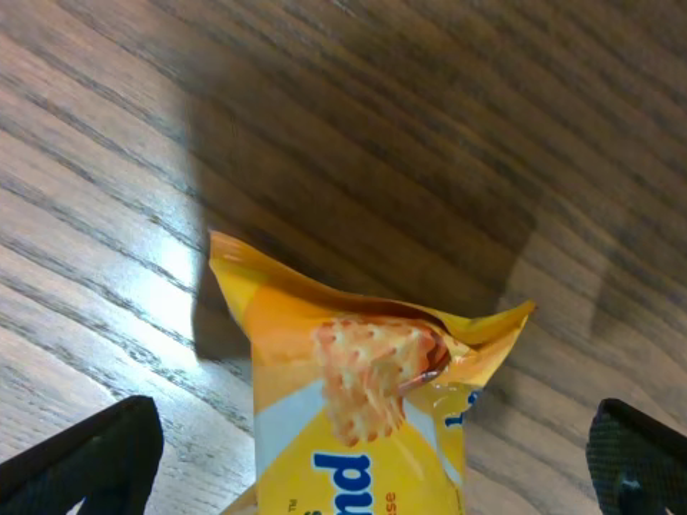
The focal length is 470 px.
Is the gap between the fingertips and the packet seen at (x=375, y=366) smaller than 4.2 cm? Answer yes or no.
Yes.
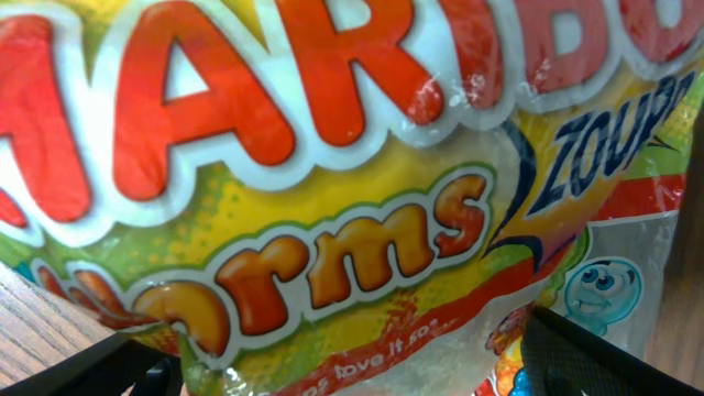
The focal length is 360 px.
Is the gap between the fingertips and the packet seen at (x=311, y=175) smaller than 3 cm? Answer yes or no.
No.
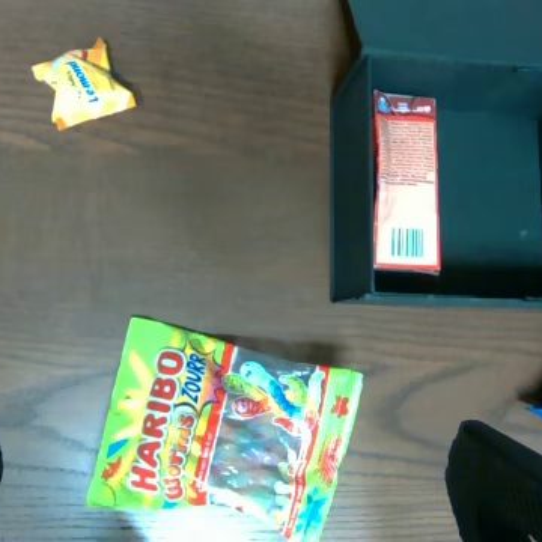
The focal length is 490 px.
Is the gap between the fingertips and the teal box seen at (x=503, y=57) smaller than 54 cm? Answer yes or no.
Yes.
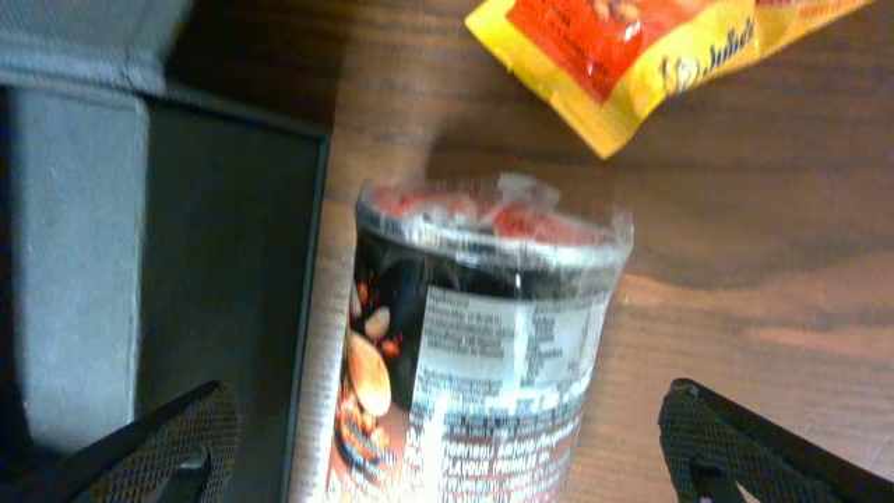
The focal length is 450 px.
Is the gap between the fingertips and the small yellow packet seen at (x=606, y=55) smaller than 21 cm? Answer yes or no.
Yes.
